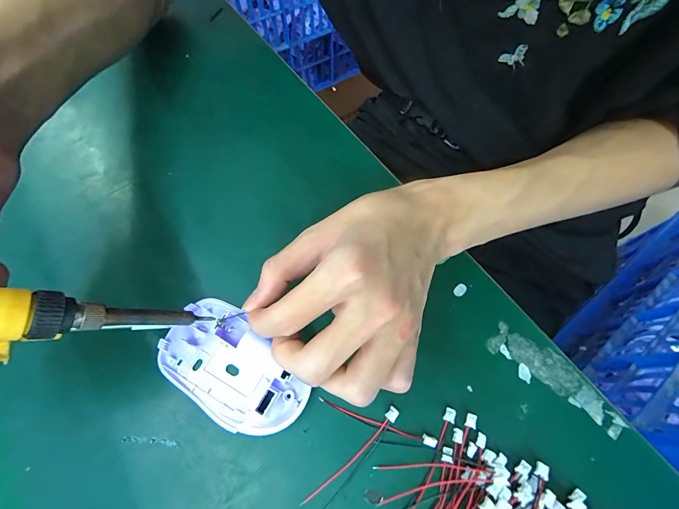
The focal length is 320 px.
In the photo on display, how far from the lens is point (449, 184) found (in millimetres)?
205

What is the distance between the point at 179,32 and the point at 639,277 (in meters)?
0.757

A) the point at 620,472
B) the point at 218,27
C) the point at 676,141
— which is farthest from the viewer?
the point at 218,27

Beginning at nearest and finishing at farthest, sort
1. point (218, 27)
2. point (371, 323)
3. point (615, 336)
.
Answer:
point (371, 323), point (218, 27), point (615, 336)

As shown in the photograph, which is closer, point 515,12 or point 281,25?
point 515,12

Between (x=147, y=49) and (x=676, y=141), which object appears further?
(x=147, y=49)

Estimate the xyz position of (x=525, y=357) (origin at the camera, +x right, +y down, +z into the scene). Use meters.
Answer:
(0.120, 0.067, 0.205)

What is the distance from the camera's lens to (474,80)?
0.250 m

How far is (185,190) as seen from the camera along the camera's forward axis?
25.7 cm

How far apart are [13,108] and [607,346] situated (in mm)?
594

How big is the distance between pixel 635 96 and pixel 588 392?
7.54 inches

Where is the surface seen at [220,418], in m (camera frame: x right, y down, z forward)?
(-0.070, 0.096, 0.186)

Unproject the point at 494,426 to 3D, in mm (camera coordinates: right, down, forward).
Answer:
(91, 101, 187)

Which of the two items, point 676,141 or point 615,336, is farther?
point 615,336

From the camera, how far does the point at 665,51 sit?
17.6 cm

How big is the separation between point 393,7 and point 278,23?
444mm

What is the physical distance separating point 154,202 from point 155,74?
15.5 centimetres

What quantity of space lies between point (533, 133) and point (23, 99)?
336 mm

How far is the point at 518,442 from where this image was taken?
0.184 m

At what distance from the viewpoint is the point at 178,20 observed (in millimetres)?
330

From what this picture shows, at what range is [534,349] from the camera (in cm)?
20.7

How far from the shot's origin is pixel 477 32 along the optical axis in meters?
0.223

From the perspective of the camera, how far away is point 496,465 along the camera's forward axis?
174 mm
